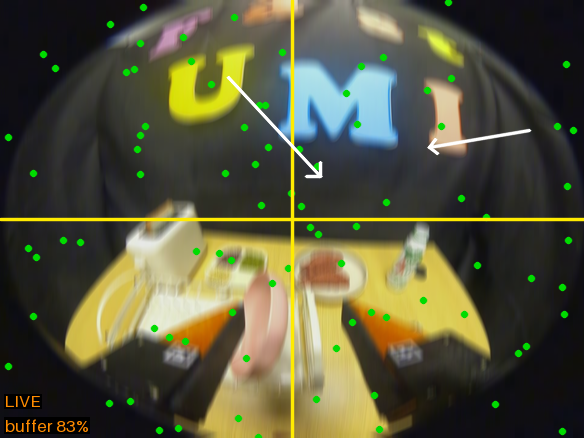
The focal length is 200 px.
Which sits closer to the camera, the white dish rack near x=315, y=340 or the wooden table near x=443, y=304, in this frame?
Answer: The white dish rack is closest.
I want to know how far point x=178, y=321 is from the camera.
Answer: Point x=178, y=321 sits about 33 cm away.
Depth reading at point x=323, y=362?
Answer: Point x=323, y=362 sits about 27 cm away.
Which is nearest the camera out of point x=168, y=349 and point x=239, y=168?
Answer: Point x=168, y=349, it seems.
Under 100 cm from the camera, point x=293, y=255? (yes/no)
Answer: Yes
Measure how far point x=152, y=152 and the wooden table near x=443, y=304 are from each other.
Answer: About 107 cm apart.
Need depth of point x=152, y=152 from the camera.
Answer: Approximately 55 cm.
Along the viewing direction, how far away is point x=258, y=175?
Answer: 59 cm or so.
